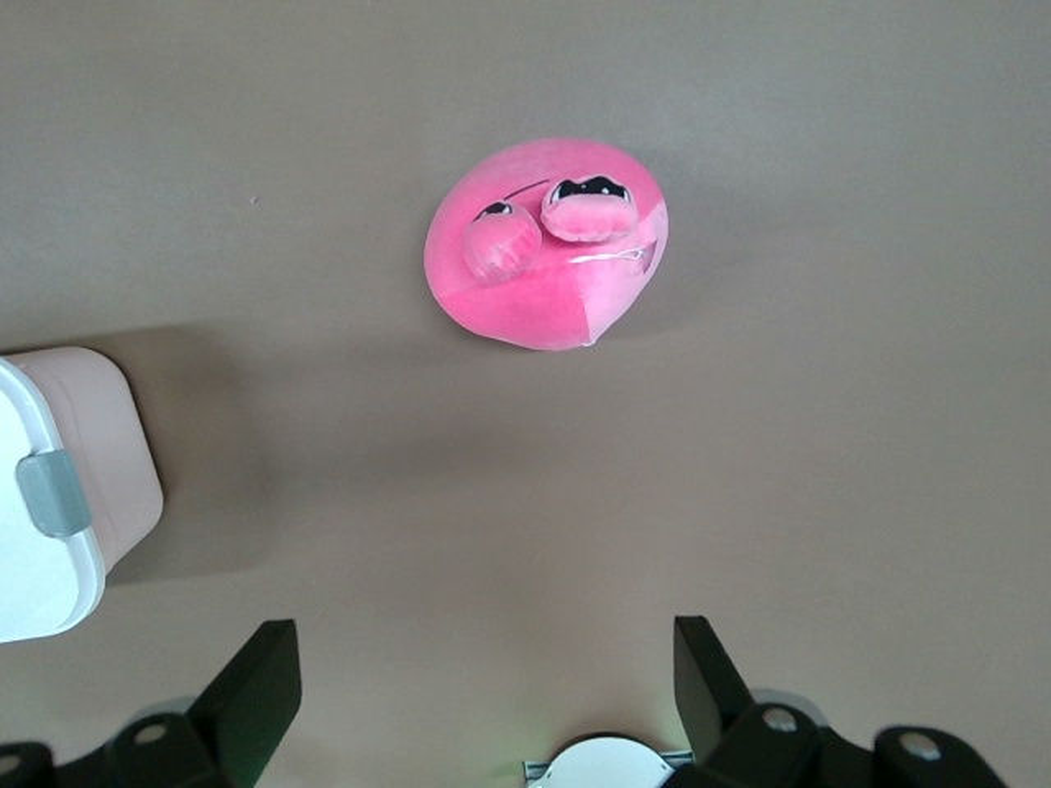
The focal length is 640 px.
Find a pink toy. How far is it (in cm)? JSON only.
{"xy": [549, 237], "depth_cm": 39.4}
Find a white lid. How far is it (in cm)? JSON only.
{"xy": [53, 575], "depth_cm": 48.1}
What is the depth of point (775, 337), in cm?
56.4
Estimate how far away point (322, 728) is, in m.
0.702
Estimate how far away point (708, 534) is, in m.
0.618
